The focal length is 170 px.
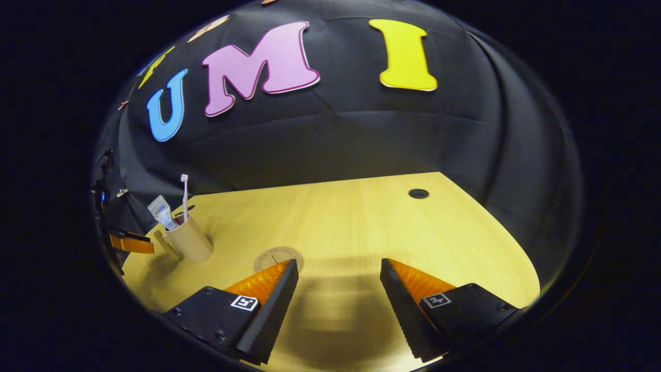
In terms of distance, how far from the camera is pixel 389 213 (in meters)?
0.31

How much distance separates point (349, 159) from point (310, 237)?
0.881ft

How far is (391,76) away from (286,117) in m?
0.30

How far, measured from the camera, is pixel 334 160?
457 mm

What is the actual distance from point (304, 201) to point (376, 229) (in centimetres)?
20.4

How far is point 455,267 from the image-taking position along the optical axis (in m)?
0.16

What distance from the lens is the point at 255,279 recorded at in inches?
3.95

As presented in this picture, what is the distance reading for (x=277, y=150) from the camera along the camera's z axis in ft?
1.45

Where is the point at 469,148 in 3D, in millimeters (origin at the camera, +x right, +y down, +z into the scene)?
(425, -148, 365)

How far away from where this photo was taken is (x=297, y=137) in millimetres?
417

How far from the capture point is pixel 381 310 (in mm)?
138

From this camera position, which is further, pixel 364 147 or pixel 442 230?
pixel 364 147

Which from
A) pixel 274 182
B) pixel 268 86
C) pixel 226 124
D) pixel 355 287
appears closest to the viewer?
pixel 355 287

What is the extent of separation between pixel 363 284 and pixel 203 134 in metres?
0.61

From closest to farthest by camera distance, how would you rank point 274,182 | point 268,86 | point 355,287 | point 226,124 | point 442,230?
point 355,287, point 442,230, point 268,86, point 226,124, point 274,182

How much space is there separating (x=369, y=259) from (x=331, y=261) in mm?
56

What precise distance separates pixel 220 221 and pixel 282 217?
0.20 m

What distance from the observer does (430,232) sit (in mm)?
236

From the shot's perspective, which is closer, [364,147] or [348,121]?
[348,121]

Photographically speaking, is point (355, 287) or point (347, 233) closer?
point (355, 287)

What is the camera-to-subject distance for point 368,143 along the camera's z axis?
16.47 inches

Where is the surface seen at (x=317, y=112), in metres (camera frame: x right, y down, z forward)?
(-0.035, -0.222, 0.373)

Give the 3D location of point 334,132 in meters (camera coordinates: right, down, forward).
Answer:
(0.007, -0.172, 0.405)
